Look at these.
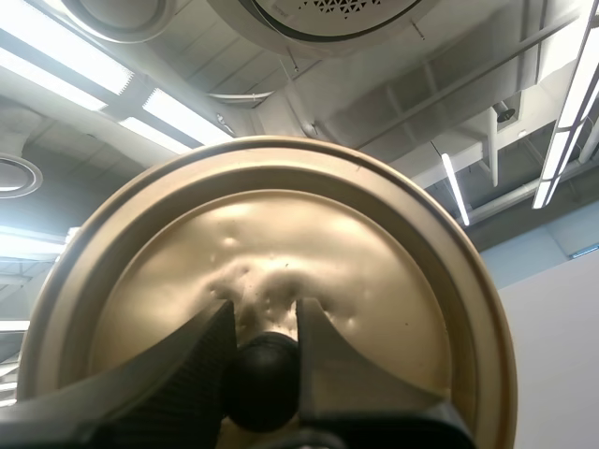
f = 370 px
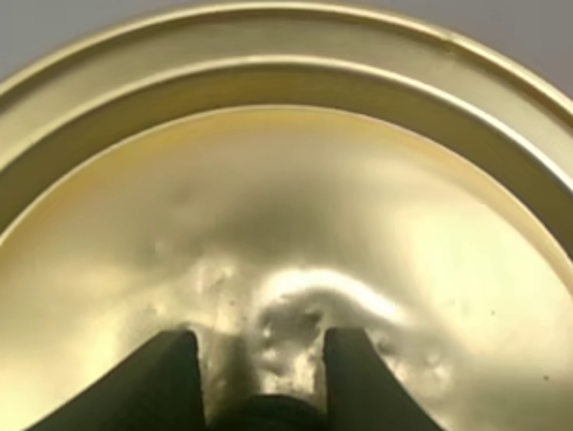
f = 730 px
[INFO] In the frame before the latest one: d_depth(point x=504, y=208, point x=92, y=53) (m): 2.5
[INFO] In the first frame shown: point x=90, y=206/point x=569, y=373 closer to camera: point x=569, y=373
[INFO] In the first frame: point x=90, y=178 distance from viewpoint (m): 2.6
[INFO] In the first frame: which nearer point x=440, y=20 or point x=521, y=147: point x=440, y=20
